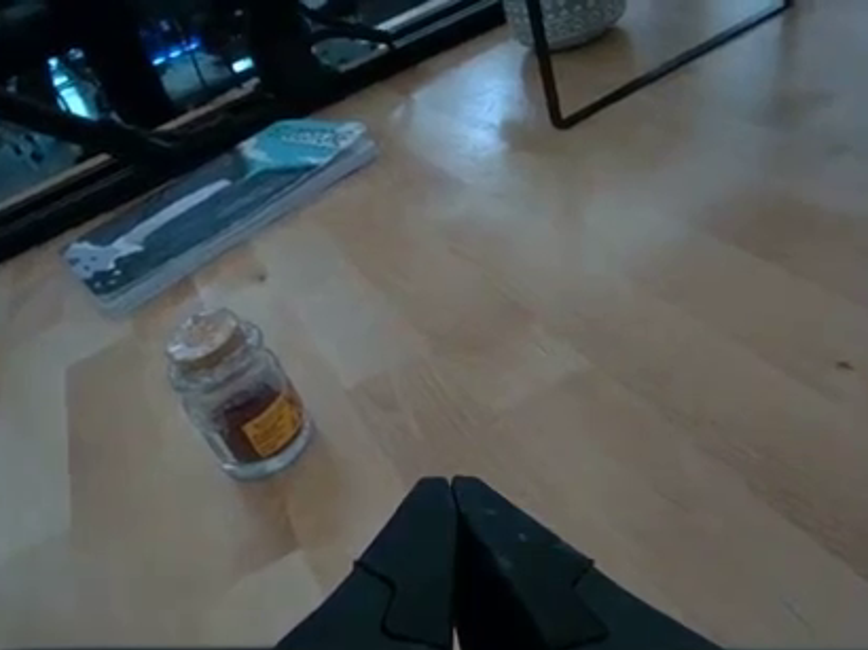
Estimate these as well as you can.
Which would a lidar pulse from the camera bounce back from later: the book or the jar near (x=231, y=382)?
the book

With fake shallow focus locked on the nearest part of the scene, which of the book or the jar would look softer?
the book

